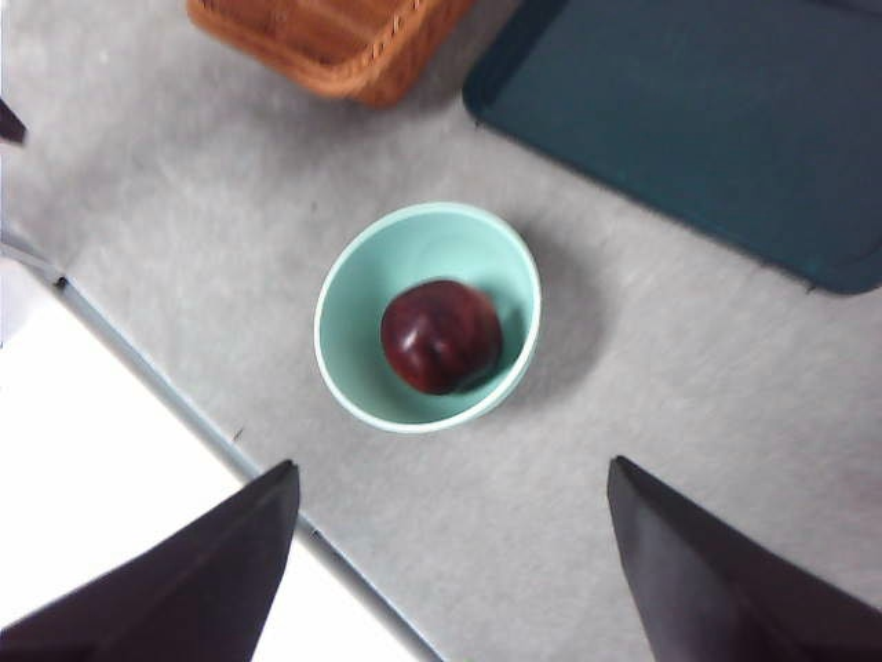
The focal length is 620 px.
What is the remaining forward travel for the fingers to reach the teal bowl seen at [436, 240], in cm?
About 22.3 centimeters.
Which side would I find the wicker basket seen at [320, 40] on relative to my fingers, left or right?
I'd say left.
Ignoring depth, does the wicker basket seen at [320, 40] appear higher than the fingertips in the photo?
Yes.
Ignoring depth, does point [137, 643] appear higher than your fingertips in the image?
No.
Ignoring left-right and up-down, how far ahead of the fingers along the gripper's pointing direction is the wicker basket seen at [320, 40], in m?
Around 0.399 meters forward.
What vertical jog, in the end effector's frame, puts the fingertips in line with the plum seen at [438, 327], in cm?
Go 3.6 centimeters down.
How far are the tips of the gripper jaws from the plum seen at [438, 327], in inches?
approx 7.1 inches
